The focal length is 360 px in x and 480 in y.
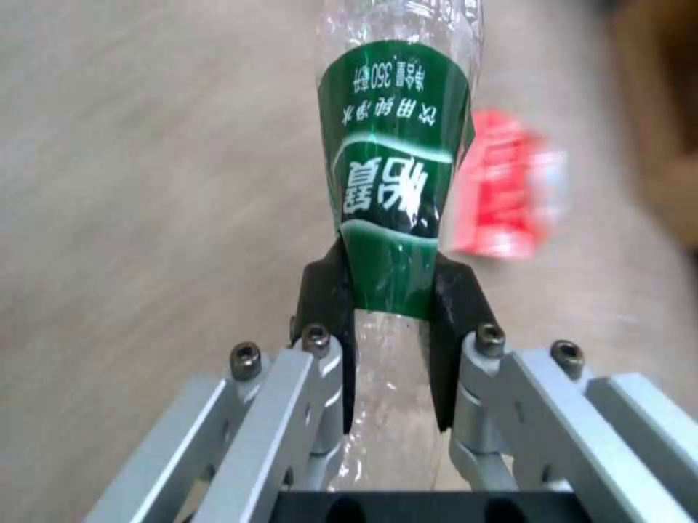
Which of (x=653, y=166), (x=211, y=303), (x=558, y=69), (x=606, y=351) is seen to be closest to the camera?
(x=211, y=303)

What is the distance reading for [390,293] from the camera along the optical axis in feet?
0.343

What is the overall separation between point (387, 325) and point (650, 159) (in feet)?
3.085

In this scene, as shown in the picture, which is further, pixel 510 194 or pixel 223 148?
pixel 510 194

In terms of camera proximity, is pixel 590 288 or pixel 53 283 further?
pixel 590 288

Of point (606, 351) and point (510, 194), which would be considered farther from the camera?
point (606, 351)

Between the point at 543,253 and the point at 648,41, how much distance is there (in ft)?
2.297

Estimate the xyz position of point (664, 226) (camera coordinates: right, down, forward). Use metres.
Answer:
(0.677, -0.059, 0.757)

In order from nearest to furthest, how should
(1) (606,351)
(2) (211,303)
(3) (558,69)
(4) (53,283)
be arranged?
1. (4) (53,283)
2. (2) (211,303)
3. (1) (606,351)
4. (3) (558,69)

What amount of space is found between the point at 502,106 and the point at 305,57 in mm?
296

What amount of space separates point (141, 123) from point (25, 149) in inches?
2.24

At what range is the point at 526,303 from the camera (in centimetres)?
40.6

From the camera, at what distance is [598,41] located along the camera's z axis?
760mm

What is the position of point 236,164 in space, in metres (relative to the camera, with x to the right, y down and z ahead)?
(-0.079, -0.052, 0.247)

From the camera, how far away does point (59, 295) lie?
17.9 centimetres

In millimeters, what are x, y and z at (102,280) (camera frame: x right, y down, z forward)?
(-134, 7, 190)

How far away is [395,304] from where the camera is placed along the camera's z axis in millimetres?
104

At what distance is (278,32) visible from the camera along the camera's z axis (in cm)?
29.2

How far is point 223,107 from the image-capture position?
25.0 centimetres

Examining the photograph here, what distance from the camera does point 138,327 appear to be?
19.3cm

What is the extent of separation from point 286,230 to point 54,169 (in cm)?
13.4

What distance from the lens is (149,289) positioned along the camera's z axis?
7.91 inches

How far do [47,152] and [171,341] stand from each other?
100mm
